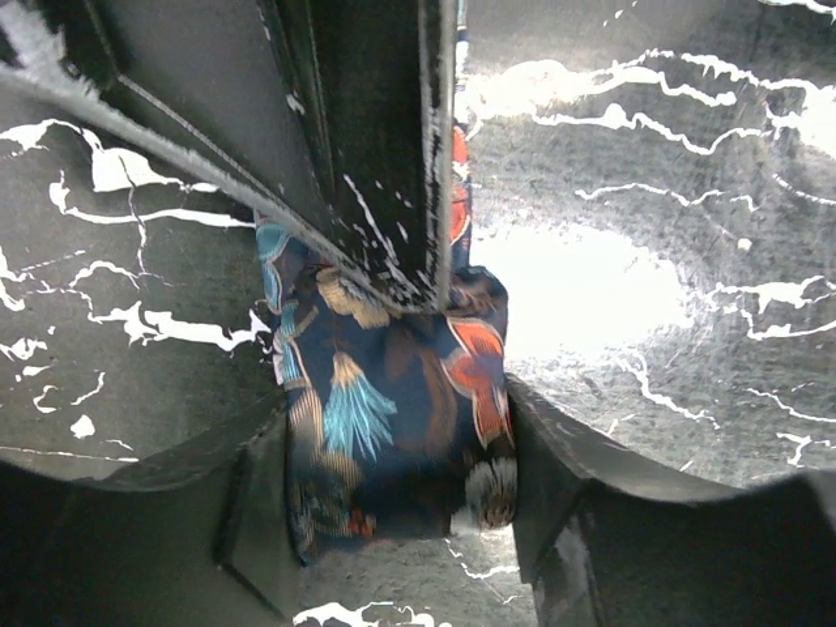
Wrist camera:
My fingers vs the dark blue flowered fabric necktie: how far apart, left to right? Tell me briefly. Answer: 0.002 metres left or so.
